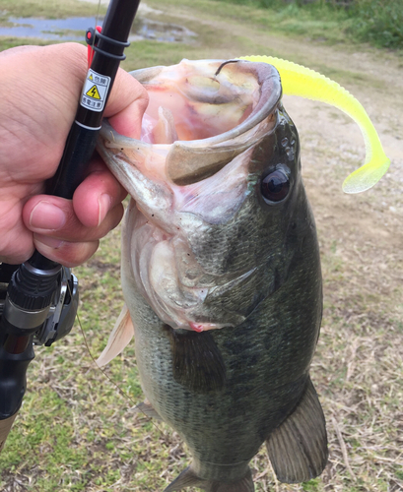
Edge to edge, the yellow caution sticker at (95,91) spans 1.3 centimetres.
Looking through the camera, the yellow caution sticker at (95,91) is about 38.2 centimetres away.
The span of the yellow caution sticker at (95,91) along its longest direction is 1.9 centimetres.
